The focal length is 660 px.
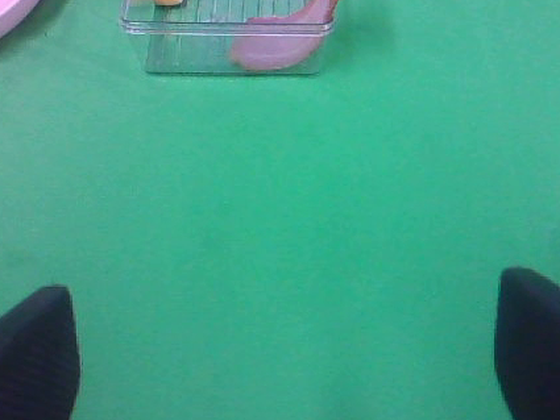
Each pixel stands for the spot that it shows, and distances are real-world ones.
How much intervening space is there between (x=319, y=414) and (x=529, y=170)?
0.611 ft

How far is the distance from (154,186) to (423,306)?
16.3 cm

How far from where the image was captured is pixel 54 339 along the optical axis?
0.109 m

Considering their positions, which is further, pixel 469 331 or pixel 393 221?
pixel 393 221

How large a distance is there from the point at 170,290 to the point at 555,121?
252mm

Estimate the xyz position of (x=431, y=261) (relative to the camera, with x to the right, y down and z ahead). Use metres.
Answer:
(0.081, 0.027, 0.357)

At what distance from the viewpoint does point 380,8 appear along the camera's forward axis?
0.458 meters

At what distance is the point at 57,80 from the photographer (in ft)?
1.385

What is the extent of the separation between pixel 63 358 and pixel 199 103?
0.313 metres

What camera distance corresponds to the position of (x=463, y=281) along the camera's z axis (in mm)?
352

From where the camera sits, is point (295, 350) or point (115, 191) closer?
point (295, 350)

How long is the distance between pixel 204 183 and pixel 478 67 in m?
0.197

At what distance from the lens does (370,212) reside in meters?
0.373

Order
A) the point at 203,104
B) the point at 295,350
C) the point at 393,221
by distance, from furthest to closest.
1. the point at 203,104
2. the point at 393,221
3. the point at 295,350

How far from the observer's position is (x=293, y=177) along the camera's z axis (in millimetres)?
384

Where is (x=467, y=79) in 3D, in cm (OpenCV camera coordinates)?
(12.1, -8.5, 42.3)

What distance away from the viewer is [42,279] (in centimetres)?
35.2

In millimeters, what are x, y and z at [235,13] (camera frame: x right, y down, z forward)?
(-32, -138, 455)

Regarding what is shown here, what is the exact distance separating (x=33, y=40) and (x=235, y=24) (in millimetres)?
153

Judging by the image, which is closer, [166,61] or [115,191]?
[115,191]

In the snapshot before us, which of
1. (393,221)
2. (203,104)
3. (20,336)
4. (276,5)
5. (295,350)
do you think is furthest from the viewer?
(276,5)

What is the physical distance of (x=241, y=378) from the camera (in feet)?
1.072

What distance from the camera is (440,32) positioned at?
44.6 centimetres
